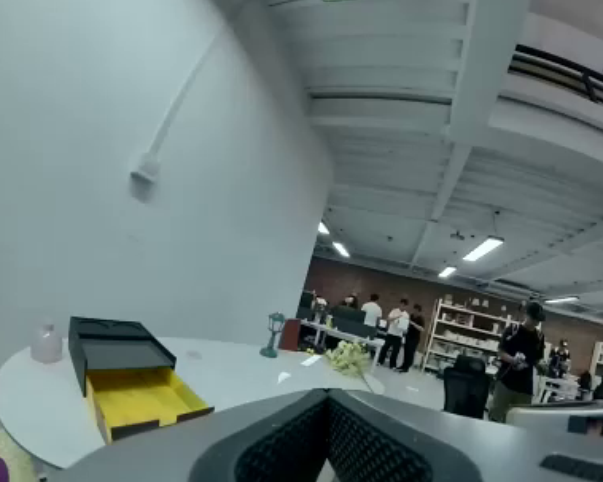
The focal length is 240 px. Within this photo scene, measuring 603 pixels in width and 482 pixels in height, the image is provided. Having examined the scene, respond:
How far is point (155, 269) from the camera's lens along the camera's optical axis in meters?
0.967

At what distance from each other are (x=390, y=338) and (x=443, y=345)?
143.6cm

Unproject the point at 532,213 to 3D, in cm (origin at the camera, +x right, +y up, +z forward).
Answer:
(289.4, 43.9, 228.3)

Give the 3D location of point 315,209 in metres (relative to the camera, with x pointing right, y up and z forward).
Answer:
(0.151, 0.344, 2.576)

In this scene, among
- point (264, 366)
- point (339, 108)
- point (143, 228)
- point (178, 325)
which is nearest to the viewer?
point (264, 366)

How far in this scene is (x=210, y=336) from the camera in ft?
4.369

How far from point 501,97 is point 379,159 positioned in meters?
1.454

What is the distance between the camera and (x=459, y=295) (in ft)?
15.226

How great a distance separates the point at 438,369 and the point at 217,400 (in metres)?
5.833

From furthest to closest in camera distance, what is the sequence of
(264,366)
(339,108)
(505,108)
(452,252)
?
1. (452,252)
2. (339,108)
3. (505,108)
4. (264,366)

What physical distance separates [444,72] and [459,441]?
197.6 centimetres

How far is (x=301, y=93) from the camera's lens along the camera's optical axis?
1.873 m

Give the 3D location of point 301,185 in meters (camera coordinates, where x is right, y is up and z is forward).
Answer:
(-0.003, 0.505, 2.163)

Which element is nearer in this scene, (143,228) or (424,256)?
(143,228)

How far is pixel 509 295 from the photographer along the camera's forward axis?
4.329 m

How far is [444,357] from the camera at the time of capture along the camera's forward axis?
14.751 ft

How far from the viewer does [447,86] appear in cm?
140.0

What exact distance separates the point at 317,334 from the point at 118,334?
4.001 metres

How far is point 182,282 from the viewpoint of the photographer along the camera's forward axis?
110.8cm

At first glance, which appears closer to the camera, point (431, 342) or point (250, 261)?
point (250, 261)

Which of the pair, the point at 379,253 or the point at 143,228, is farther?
the point at 379,253

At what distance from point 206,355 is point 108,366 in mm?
398

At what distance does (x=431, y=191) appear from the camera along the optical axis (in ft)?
9.240
